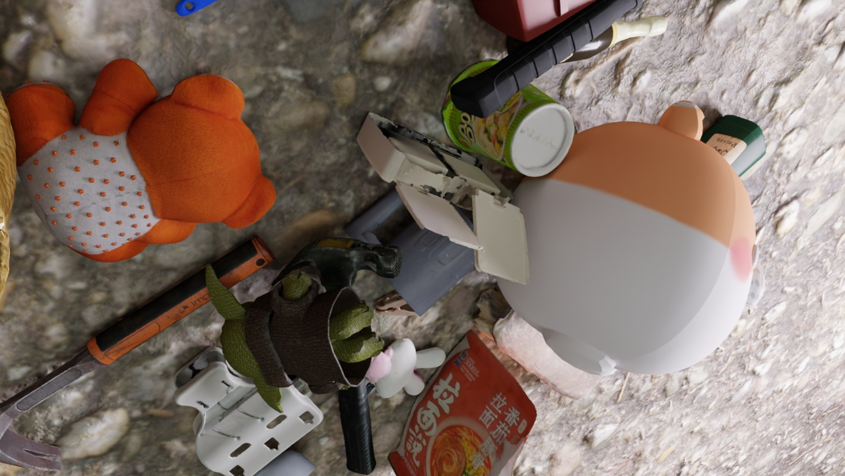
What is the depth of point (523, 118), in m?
0.545
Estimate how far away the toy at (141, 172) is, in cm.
48.0
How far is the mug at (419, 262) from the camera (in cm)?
64.1
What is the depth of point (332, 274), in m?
0.637
